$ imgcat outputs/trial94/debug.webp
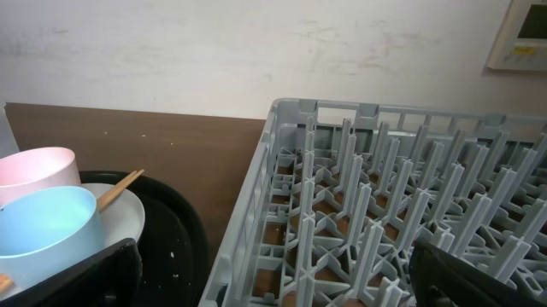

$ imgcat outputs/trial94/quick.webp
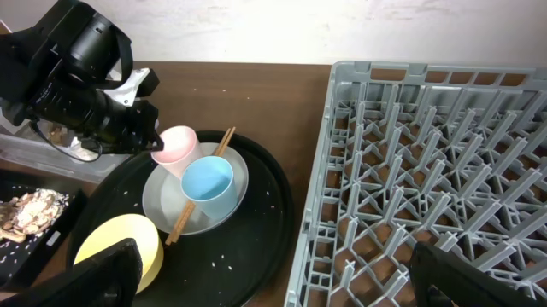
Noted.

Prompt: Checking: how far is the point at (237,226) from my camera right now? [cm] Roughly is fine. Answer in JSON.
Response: {"answer_cm": 44}

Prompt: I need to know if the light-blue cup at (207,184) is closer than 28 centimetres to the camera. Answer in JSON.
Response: {"answer": false}

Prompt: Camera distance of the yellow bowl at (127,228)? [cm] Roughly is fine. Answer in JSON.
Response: {"answer_cm": 43}

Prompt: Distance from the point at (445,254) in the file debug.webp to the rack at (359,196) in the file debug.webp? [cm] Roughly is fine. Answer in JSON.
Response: {"answer_cm": 19}

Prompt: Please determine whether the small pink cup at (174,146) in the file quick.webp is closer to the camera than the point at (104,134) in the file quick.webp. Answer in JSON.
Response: {"answer": false}

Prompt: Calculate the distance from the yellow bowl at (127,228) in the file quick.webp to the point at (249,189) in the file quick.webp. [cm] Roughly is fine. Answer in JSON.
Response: {"answer_cm": 20}

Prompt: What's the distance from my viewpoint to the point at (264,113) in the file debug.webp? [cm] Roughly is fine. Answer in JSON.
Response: {"answer_cm": 63}

